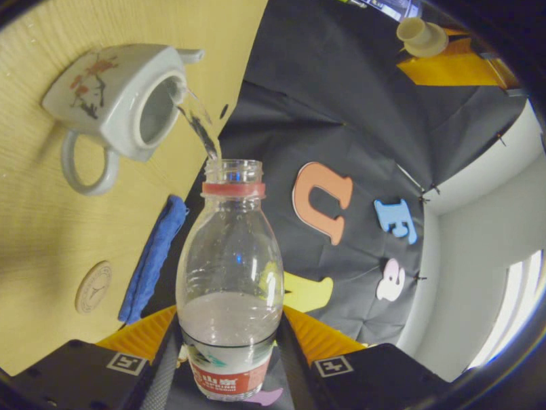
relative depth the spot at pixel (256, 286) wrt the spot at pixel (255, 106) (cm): -78
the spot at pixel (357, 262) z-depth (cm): 90
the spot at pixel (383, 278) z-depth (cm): 94
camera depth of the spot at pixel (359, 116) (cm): 80
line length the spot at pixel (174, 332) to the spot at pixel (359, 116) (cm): 97
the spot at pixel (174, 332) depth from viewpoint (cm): 9
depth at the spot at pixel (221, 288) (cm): 9
